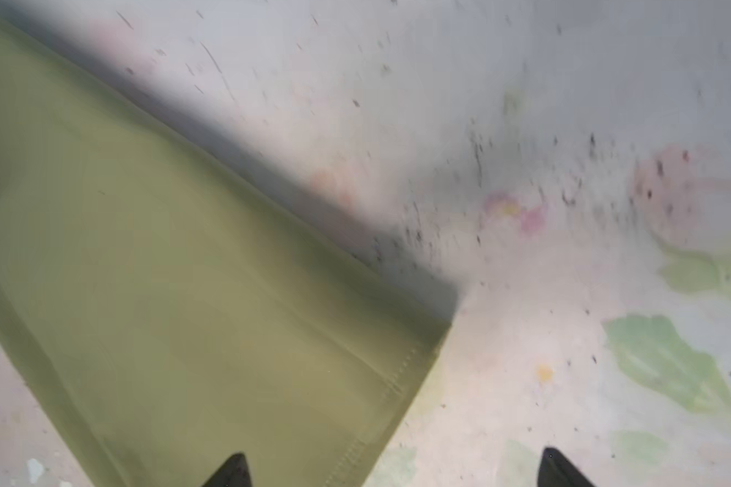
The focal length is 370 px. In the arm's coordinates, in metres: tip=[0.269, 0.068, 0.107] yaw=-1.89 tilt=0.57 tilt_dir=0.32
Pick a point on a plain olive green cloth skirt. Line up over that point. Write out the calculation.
Plain olive green cloth skirt: at (194, 333)
Going straight down, the gripper lands at: (452, 364)
Error right in the image ~ -0.151 m
Error up in the image ~ 0.006 m
Image right, in the arm's axes = (cos(yaw), sin(yaw)) = (cos(-1.89), sin(-1.89)) = (-0.314, -0.949)
Image up, in the arm's axes = (-sin(yaw), cos(yaw)) = (0.949, -0.314)
Move = error right * image right + error up * image up = -0.151 * (-0.314, -0.949) + 0.006 * (0.949, -0.314) = (0.053, 0.141) m
Target = tip + move = (0.269, 0.068) + (0.053, 0.141) = (0.322, 0.209) m
Length of the move = sqrt(0.053**2 + 0.141**2) = 0.151 m
Already lined up (within 0.02 m)? 0.151 >= 0.02, so no
